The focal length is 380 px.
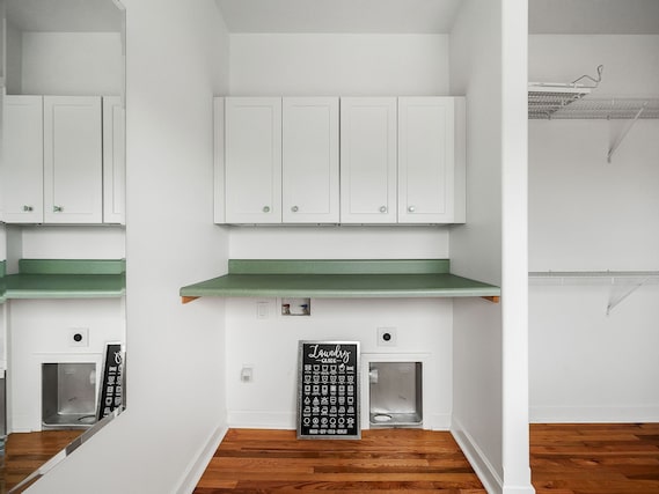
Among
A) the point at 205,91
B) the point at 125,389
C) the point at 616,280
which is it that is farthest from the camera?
the point at 616,280

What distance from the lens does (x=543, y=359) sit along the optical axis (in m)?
2.53

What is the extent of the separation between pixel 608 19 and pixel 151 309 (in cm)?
306

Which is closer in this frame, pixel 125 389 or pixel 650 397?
pixel 125 389

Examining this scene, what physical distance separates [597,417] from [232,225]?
8.89ft

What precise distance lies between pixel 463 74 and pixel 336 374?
197 centimetres

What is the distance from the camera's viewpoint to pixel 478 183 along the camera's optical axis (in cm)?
202

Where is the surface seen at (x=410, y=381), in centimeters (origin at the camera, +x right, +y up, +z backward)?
(55, -90, -255)

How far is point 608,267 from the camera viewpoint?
2.52 m

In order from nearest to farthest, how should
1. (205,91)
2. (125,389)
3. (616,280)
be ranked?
(125,389) → (205,91) → (616,280)

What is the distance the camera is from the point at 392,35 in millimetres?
2505

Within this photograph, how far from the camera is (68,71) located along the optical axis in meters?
0.99

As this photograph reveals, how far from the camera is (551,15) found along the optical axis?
232cm

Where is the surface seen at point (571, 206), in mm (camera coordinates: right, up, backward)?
(1616, 270, -2525)

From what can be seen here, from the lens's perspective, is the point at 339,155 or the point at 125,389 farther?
the point at 339,155

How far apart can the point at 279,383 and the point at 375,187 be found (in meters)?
1.41

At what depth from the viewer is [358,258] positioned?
99.4 inches

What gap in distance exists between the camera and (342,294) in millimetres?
1772

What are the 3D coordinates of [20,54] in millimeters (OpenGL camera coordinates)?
(-673, 418, -837)

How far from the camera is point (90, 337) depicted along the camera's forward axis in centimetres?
107

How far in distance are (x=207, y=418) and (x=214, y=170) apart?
4.63 feet

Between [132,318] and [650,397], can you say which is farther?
[650,397]

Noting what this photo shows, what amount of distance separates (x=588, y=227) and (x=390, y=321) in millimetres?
1464
